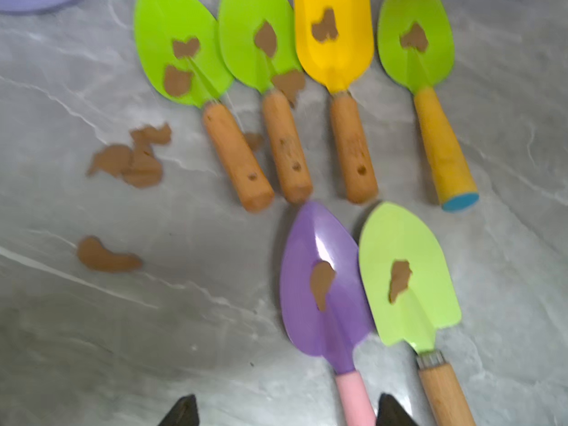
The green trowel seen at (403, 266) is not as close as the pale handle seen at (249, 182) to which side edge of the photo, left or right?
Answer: Left
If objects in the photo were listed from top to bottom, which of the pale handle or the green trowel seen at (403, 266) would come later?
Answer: The green trowel
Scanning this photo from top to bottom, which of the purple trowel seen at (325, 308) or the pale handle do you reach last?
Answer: The purple trowel
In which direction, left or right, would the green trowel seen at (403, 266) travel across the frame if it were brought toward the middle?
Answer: Left
